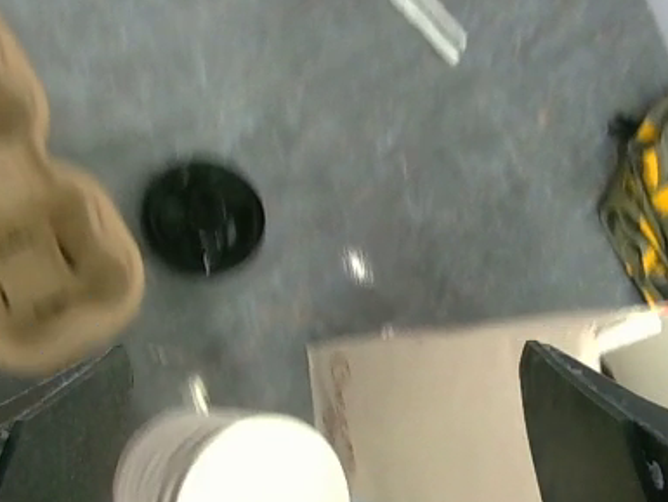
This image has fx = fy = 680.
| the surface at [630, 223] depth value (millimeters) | 731 |
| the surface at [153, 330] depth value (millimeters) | 477 |
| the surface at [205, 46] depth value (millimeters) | 542 |
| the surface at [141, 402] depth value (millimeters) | 463 |
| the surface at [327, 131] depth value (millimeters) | 582 |
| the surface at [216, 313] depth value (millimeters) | 502 |
